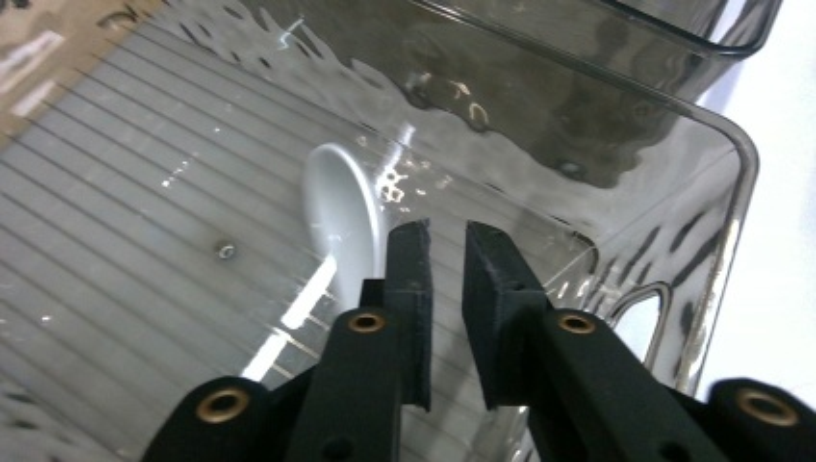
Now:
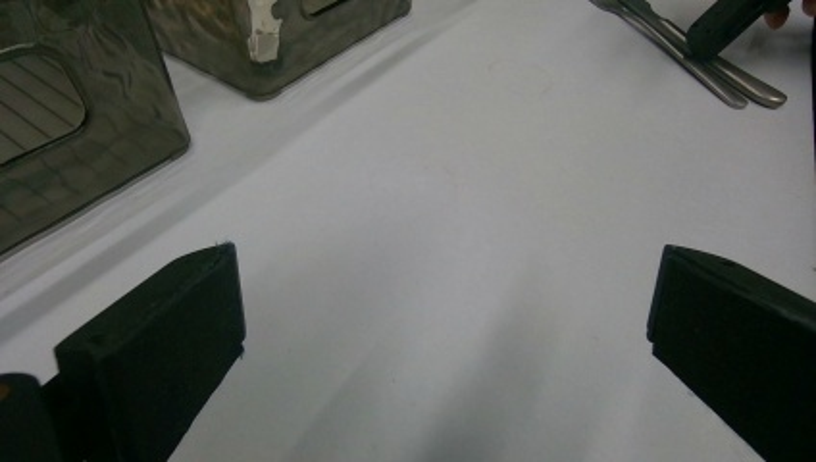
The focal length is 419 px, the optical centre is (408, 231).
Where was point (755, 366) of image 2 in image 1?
on the gripper
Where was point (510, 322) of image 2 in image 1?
out of view
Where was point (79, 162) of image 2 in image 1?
out of view
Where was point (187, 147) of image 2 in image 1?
out of view
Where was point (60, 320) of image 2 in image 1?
out of view
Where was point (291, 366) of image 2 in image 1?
out of view
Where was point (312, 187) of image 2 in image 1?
out of view
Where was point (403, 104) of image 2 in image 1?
out of view
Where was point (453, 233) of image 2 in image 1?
out of view
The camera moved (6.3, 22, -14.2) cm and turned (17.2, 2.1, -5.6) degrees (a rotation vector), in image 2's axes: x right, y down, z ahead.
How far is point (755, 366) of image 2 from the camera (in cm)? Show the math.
Same point in image 1: it moves with the camera, so can't triangulate
Depth ≈ 6.5 cm
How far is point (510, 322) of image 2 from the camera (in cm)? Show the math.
Same point in image 1: out of view, so can't triangulate
Depth ≈ 15.3 cm
